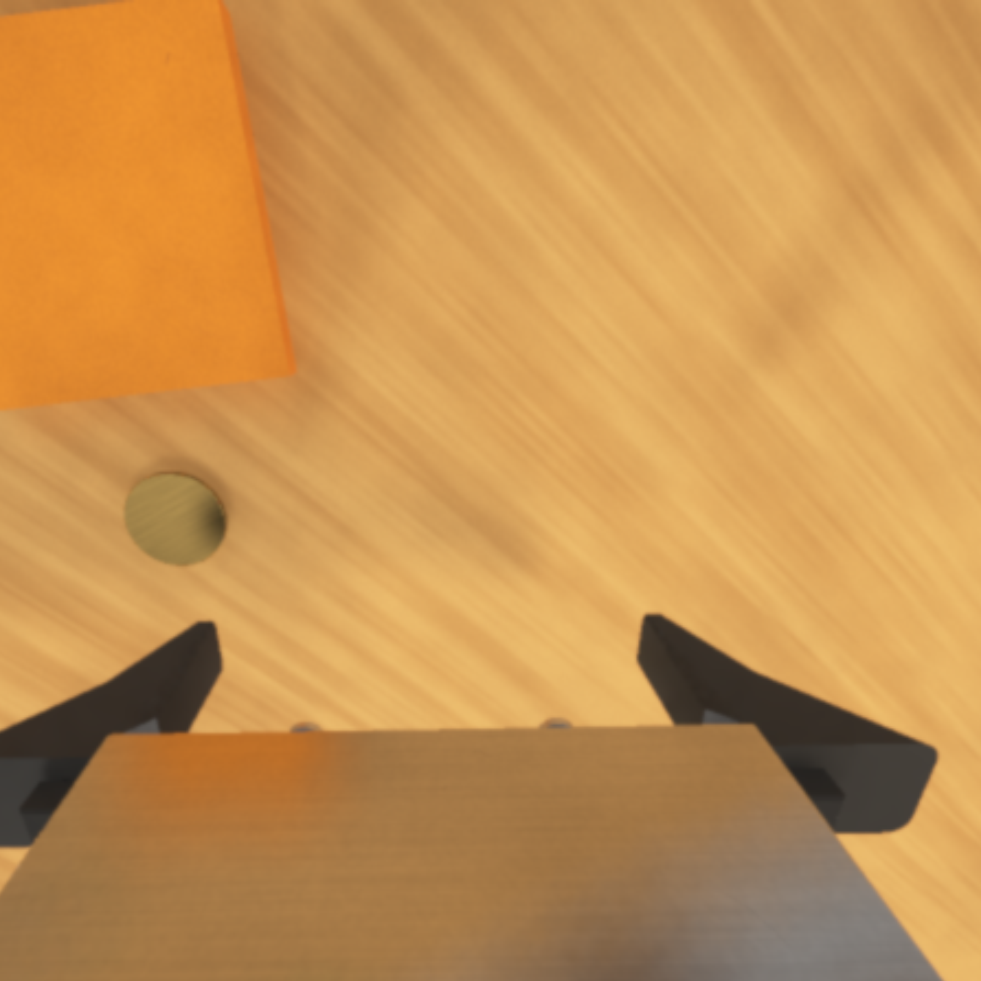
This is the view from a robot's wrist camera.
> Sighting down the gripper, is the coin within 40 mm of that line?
no
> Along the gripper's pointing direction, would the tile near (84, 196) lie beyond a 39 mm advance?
no
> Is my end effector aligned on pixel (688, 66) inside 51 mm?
no
